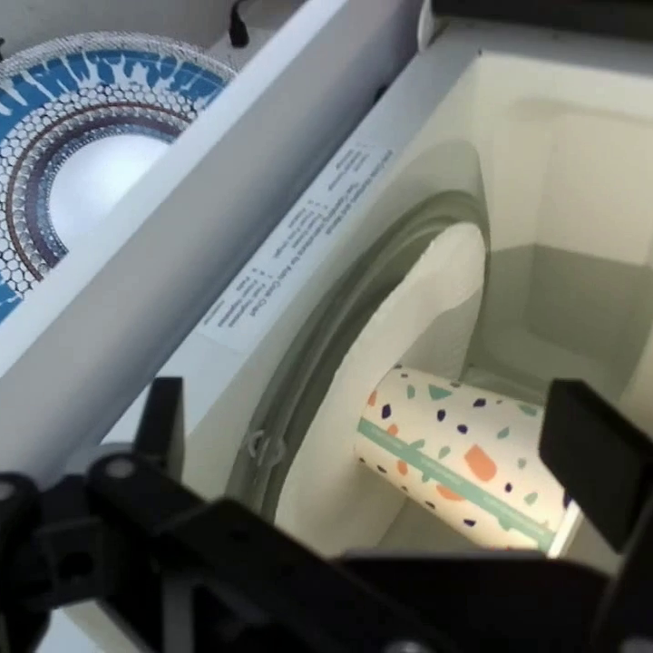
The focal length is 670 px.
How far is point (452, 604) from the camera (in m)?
0.09
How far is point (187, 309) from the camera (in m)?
0.30
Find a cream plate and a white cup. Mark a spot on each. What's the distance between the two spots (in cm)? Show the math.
Cream plate: at (328, 453), depth: about 33.8 cm
White cup: at (459, 453), depth: about 32.6 cm
Difference in the image plane: about 6.2 cm
Depth difference = 33.8 - 32.6 = 1.2 cm
Straight-line distance = sqrt(difference in the image plane^2 + depth difference^2) = sqrt(6.2^2 + 1.2^2) = 6.3 cm
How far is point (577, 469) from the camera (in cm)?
14.6
